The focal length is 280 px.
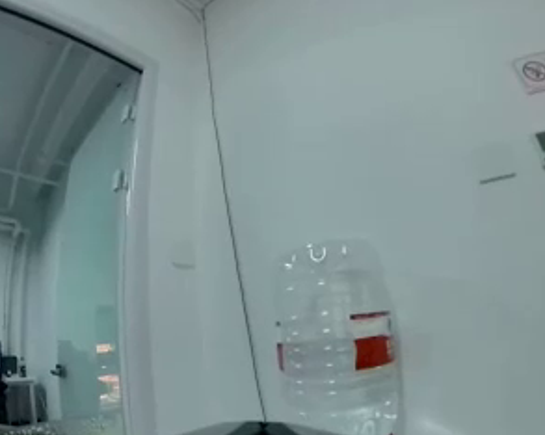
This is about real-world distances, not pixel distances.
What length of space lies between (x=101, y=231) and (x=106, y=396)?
2.146ft

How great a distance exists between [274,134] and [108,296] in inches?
32.69

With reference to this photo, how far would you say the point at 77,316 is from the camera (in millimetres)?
1061

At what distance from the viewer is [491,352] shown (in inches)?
18.69

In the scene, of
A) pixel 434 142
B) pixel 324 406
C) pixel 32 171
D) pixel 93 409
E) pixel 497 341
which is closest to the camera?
pixel 324 406

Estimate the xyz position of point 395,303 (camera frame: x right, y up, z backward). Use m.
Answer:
(0.304, -0.202, -0.631)

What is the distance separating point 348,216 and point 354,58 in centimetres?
56.0

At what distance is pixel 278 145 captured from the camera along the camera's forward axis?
991mm

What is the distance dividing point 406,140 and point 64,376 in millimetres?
1792

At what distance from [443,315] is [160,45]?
168.7cm

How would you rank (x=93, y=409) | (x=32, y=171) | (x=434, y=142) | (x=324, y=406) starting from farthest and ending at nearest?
1. (x=32, y=171)
2. (x=93, y=409)
3. (x=434, y=142)
4. (x=324, y=406)

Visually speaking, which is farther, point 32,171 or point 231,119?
point 32,171

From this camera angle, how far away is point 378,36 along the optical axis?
879 mm

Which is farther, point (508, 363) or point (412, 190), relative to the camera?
point (412, 190)

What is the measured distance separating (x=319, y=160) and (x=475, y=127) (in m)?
0.443

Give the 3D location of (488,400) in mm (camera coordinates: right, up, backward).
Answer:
(486, -374, -440)

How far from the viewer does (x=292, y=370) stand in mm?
488

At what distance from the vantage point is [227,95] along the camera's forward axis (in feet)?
4.102

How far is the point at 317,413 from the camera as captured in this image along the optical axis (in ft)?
1.407

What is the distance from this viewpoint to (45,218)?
124.41 inches

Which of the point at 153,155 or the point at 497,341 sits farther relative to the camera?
the point at 153,155

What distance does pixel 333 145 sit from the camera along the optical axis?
0.862 m

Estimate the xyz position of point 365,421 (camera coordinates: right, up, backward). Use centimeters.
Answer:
(17.5, -36.1, -40.8)
